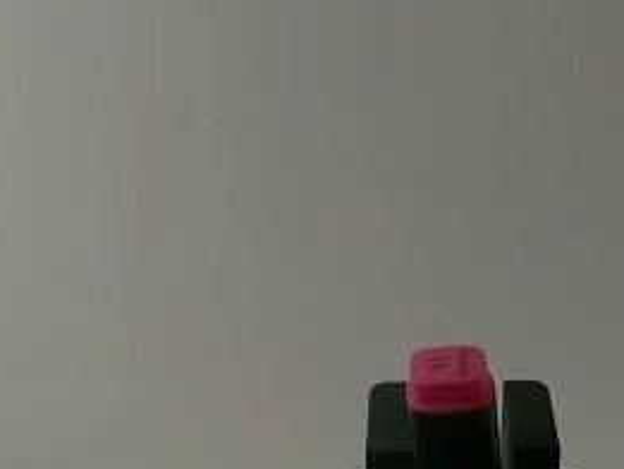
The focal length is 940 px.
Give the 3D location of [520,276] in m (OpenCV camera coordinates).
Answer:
(0.085, 0.017, 0.378)

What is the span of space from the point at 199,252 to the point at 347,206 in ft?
0.303

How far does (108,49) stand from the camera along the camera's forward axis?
0.421 meters

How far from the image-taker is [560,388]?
0.398 m

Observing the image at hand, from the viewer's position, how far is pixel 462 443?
147 millimetres

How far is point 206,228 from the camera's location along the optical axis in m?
0.451

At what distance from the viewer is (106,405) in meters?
0.567

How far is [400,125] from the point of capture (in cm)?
36.9

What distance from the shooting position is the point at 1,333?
1.901 feet

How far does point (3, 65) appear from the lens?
460mm

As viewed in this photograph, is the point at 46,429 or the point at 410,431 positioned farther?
the point at 46,429

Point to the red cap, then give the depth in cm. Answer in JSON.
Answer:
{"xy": [443, 384], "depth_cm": 14.7}

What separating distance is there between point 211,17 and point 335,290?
13.3 centimetres

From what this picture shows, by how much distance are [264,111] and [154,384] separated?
0.667 ft

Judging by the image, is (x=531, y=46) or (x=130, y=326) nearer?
(x=531, y=46)

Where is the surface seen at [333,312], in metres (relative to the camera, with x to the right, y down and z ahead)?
(0.011, 0.036, 0.439)

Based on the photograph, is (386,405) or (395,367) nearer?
(386,405)

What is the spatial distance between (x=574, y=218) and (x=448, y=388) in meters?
0.222
